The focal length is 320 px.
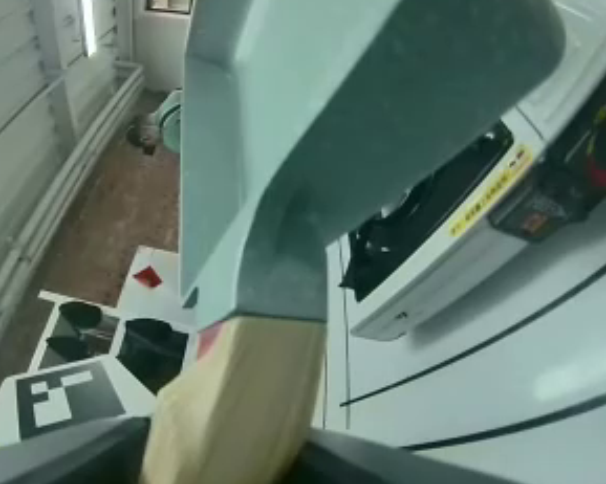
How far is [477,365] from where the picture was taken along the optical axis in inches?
10.62

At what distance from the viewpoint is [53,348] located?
1286 millimetres

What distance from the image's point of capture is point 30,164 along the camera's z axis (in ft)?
7.219

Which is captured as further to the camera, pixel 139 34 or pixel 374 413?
pixel 139 34

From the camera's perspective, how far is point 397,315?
30.9 cm

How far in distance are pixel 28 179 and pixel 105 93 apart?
1909 millimetres

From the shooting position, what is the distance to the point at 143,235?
2.689 meters

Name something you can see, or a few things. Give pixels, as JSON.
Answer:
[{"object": "pan", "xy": [344, 5]}, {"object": "stove", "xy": [512, 187]}, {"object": "handle", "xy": [208, 468]}]

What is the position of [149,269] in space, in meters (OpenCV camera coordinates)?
(-0.969, 0.170, 1.857)

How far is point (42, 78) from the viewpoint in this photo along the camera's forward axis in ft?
6.882

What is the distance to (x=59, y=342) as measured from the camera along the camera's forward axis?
1309 millimetres

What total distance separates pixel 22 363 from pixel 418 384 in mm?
2618

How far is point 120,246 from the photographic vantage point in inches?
99.65

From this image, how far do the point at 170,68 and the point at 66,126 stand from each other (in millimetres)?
1959

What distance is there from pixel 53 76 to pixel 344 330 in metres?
3.262

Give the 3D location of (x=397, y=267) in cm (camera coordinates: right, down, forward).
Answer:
(8.7, 2.2, 30.1)

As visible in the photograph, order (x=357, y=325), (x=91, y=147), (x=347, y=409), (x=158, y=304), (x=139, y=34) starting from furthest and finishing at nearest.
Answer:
1. (x=139, y=34)
2. (x=91, y=147)
3. (x=158, y=304)
4. (x=347, y=409)
5. (x=357, y=325)

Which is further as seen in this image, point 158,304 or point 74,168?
point 74,168
